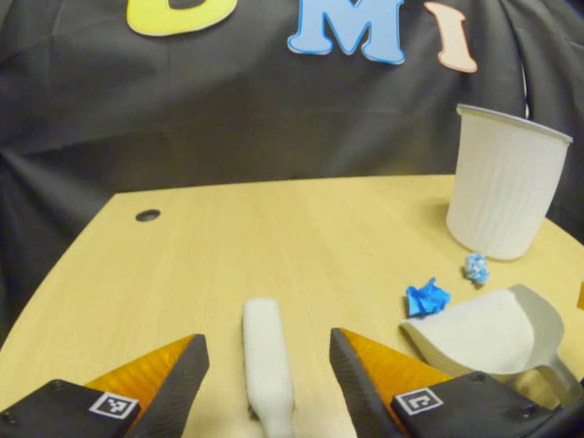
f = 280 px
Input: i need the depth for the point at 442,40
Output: 482 mm
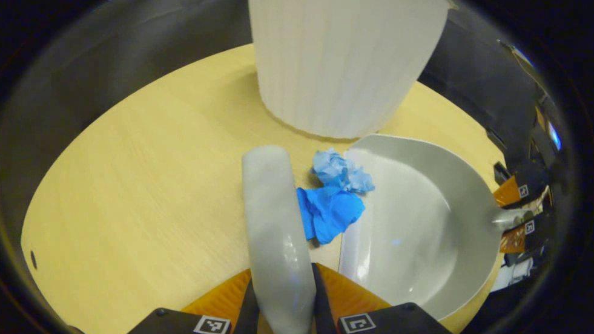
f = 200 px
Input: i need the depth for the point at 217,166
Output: 198 mm
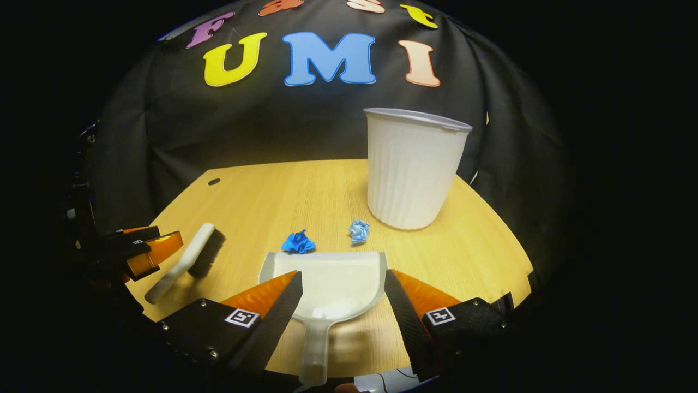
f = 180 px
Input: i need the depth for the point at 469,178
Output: 832 mm
